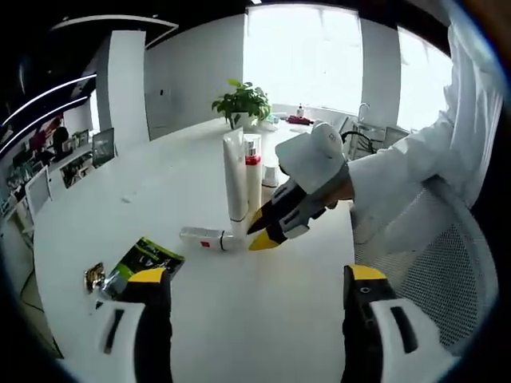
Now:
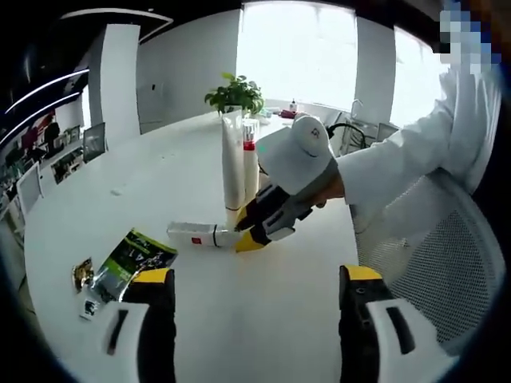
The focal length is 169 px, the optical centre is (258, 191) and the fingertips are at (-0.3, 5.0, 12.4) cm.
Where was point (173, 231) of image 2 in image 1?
[186, 235]
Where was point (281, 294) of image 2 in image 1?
[285, 296]
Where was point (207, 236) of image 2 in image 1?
[215, 241]
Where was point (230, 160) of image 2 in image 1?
[232, 175]
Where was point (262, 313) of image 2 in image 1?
[266, 313]
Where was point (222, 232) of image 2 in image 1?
[229, 237]
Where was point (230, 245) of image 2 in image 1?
[237, 248]
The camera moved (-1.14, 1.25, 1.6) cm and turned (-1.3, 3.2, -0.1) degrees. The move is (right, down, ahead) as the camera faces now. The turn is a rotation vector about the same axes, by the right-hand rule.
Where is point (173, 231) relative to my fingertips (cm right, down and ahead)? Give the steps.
Match in image 1: (186, 235)
Lens distortion: too large to triangulate
Estimated depth: about 24.3 cm
Right of the camera: about -13.7 cm
Down from the camera: about 6.5 cm
Offset = (right, down, depth) - fingertips = (-13.7, 6.5, 24.3) - (-0.3, 5.0, 12.4) = (-13.4, 1.5, 11.9) cm
Would the fingertips close on that exact spot? no
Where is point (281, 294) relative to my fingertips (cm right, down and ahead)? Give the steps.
Match in image 1: (285, 296)
Lens distortion: too large to triangulate
Estimated depth: about 19.1 cm
Right of the camera: about 3.0 cm
Down from the camera: about 13.6 cm
Offset = (right, down, depth) - fingertips = (3.0, 13.6, 19.1) - (-0.3, 5.0, 12.4) = (3.3, 8.6, 6.7) cm
Would the fingertips close on that exact spot? no
